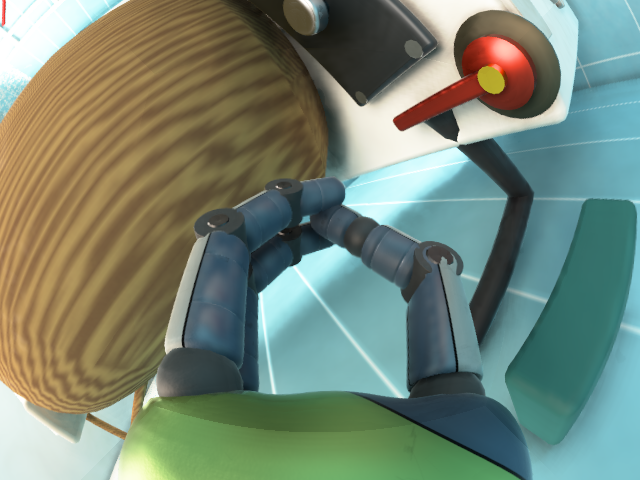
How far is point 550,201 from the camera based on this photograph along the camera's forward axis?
31.0 centimetres

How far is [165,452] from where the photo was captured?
2.1cm

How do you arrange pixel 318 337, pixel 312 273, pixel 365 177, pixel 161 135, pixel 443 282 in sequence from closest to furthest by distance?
pixel 443 282 < pixel 161 135 < pixel 318 337 < pixel 312 273 < pixel 365 177

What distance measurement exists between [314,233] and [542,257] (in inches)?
14.66

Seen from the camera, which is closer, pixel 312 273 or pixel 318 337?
pixel 318 337

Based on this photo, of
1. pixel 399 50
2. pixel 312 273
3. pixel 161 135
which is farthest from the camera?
pixel 312 273

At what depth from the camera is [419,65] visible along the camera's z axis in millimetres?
179

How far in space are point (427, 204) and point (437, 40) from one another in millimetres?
589

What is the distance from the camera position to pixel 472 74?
0.118 meters

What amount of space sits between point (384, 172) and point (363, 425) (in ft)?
4.772

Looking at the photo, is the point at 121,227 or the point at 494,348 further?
the point at 494,348

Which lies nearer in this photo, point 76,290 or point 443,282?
point 443,282

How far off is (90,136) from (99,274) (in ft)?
0.490

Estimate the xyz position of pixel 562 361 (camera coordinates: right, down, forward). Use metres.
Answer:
(0.134, 0.067, 0.075)

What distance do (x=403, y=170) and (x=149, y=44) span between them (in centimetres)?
115.0

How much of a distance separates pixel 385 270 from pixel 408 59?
7.46 inches

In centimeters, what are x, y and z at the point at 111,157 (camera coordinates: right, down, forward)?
(-20.5, -8.1, 17.0)

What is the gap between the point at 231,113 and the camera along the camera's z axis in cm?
23.2

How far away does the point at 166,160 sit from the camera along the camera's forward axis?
20.7 centimetres

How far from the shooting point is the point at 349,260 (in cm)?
77.5

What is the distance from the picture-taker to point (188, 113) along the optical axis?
0.204 m

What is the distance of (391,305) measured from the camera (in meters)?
0.463

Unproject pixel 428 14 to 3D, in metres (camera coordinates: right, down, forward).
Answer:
(0.088, -0.183, 0.124)
